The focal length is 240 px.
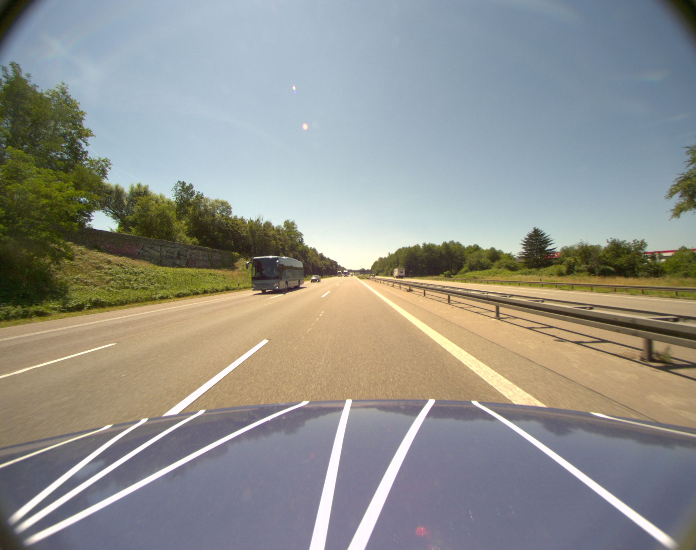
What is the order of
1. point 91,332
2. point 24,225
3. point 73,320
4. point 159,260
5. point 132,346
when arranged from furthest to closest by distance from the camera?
point 159,260 → point 24,225 → point 73,320 → point 91,332 → point 132,346

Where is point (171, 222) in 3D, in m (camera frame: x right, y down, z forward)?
(-23.74, -7.38, 32.58)

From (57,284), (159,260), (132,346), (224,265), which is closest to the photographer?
(132,346)

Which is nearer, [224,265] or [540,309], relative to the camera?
[540,309]

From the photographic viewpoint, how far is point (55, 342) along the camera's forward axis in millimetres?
6841

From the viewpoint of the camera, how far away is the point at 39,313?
1126 cm

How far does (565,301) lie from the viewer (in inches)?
536

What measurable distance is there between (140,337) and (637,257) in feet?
293

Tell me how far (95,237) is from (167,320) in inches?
759

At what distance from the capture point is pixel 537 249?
76821 mm

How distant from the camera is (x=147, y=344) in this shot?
638 centimetres

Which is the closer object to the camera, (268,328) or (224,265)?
(268,328)

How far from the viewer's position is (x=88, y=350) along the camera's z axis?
19.6 feet

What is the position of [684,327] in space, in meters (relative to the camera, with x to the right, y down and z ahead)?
(9.61, 1.41, 7.00)

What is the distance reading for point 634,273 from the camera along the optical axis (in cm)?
5746

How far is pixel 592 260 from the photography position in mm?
60281

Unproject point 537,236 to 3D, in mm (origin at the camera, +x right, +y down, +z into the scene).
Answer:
(58686, -12921, 76202)

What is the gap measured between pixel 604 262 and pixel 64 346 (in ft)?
300

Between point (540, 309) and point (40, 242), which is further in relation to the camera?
point (40, 242)

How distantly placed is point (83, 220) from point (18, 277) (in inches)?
431

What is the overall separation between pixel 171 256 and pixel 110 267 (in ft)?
34.1

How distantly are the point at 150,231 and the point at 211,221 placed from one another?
13.5 metres

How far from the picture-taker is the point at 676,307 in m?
11.8
